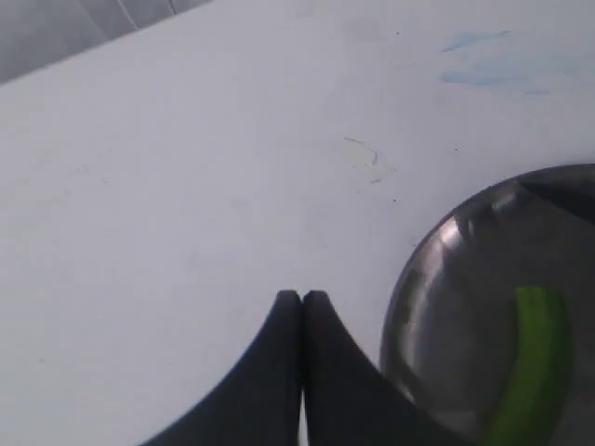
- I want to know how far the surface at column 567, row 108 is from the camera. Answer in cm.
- 32.4cm.
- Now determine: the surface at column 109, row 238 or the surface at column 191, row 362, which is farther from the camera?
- The surface at column 109, row 238.
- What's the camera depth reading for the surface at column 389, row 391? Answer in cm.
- 7.3cm.
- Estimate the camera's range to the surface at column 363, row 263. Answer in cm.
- 29.7cm.
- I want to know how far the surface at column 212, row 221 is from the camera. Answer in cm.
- 33.1cm.
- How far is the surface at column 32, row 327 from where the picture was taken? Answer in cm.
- 30.7cm.
